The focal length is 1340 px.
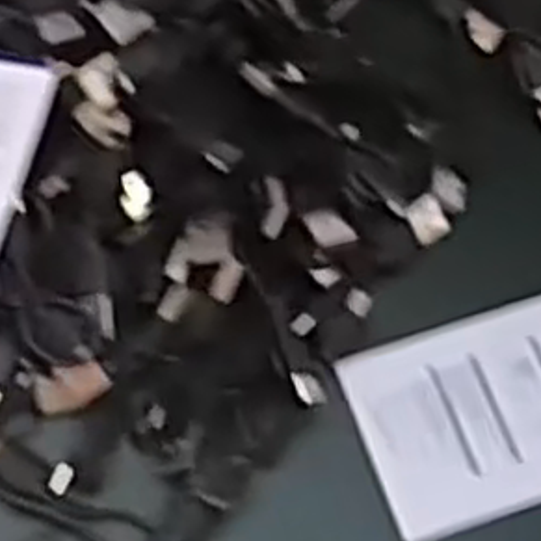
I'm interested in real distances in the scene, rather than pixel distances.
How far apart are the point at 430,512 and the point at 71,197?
0.444 ft

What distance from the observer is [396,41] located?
440 millimetres

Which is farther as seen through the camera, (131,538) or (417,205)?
(417,205)

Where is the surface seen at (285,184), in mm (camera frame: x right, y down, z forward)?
(4, -25, 390)

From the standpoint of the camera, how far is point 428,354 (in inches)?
15.98

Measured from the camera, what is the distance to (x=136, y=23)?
39.8 centimetres

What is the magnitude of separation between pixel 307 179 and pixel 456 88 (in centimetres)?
6.9

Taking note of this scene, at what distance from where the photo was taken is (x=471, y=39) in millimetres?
447

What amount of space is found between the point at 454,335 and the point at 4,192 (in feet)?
0.460

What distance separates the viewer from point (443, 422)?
397 mm

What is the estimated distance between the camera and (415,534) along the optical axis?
38.4 centimetres

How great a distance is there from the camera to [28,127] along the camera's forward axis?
0.390m

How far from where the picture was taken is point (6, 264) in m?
0.382

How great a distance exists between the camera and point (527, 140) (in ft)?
1.427

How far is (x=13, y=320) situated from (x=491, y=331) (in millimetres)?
142

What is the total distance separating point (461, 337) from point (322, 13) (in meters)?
0.115

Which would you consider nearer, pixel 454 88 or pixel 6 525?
pixel 6 525

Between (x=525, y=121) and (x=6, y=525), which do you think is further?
(x=525, y=121)

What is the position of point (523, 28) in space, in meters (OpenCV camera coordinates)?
(0.083, -0.079, 0.439)

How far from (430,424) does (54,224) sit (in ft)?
0.404

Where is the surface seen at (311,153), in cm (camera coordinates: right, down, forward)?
(1.2, -3.5, 40.4)
